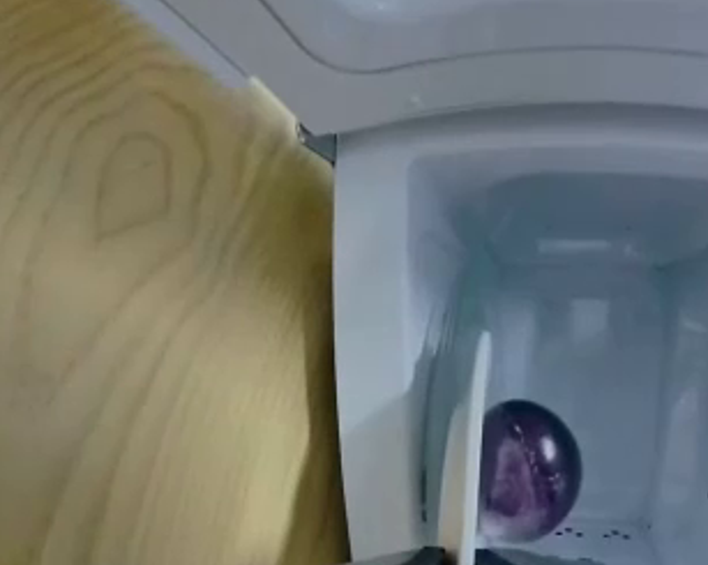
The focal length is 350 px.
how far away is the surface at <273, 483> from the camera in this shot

116 mm

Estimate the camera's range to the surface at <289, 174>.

145 mm

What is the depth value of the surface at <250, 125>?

129 mm

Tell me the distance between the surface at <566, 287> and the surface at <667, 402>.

156 mm

